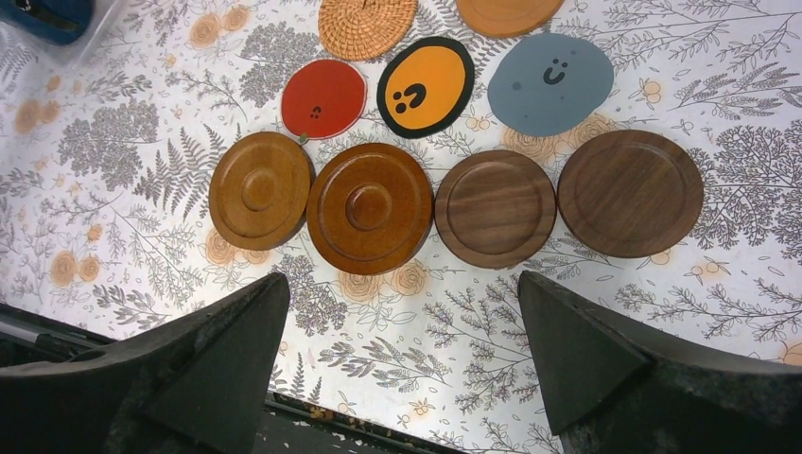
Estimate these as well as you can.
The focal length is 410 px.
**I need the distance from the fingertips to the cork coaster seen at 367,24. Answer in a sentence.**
From the fingertips, the distance to the cork coaster seen at 367,24 comes to 12.0 inches.

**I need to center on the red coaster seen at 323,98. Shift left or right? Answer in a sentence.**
To center on the red coaster seen at 323,98, the arm must translate left.

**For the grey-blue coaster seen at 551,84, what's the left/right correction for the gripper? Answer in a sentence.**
With respect to the gripper tips, the lateral displacement of the grey-blue coaster seen at 551,84 is 4.4 inches to the right.

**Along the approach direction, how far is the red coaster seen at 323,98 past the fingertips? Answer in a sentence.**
Only counting the approach direction, the red coaster seen at 323,98 is forward of the fingertip plane by 9.8 inches.

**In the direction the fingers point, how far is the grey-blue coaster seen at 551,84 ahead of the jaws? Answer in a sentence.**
Along the gripper's pointing direction, the grey-blue coaster seen at 551,84 lies ahead of the fingertips by 8.0 inches.

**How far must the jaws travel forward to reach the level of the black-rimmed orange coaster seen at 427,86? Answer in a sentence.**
Counting only the direction the gripper points, the black-rimmed orange coaster seen at 427,86 is ahead of the jaw tips by 9.1 inches.

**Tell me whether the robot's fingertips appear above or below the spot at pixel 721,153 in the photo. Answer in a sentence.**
The robot's fingertips appear below the spot at pixel 721,153 in the photo.

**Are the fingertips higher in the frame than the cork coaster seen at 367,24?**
No.

